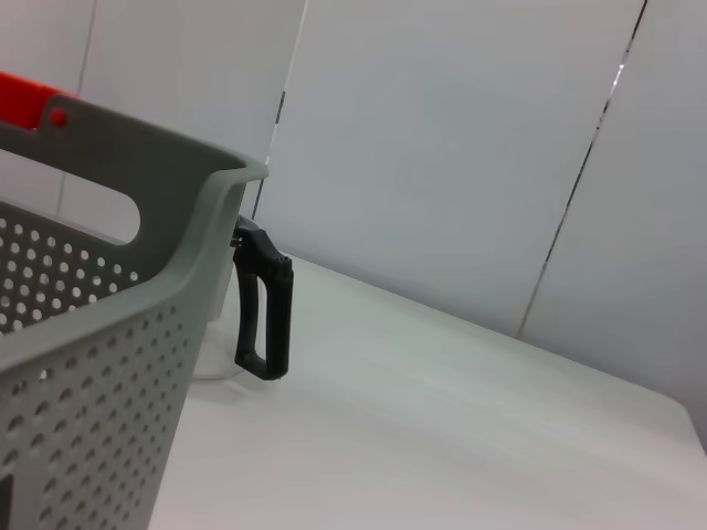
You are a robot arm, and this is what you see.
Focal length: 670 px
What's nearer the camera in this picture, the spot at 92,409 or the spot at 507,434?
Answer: the spot at 92,409
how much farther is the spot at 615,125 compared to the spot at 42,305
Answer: 44.6cm
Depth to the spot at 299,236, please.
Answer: 92.5cm
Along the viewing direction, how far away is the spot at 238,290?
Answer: 69.6cm
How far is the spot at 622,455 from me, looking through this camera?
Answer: 59.7cm
